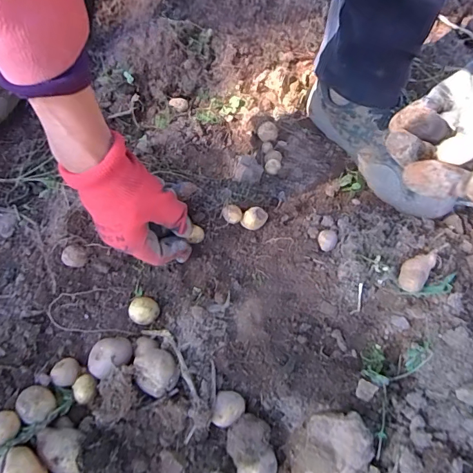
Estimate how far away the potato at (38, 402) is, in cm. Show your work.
Endpoints: (20, 418), (49, 389)
True size: about 3.5 cm
Apparent size = sqrt((49 - 20)^2 + (418 - 389)^2) = 41 px
Focal length: about 390 px
Depth = focal length * true size / apparent size = 390 * 3.5 / 41 = 33.3 cm
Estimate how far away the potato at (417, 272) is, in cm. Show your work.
Endpoints: (432, 251), (409, 293)
True size: about 4.4 cm
Apparent size = sqrt((432 - 409)^2 + (293 - 251)^2) = 48 px
Depth = focal length * true size / apparent size = 390 * 4.4 / 48 = 35.8 cm
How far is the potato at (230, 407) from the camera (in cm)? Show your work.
Endpoints: (226, 390), (226, 428)
True size: about 3.3 cm
Apparent size = 428 - 390 = 38 px
Depth = focal length * true size / apparent size = 390 * 3.3 / 38 = 33.9 cm
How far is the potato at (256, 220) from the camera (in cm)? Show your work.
Endpoints: (261, 208), (247, 229)
True size: about 2.7 cm
Apparent size = sqrt((261 - 247)^2 + (229 - 208)^2) = 25 px
Depth = focal length * true size / apparent size = 390 * 2.7 / 25 = 42.1 cm
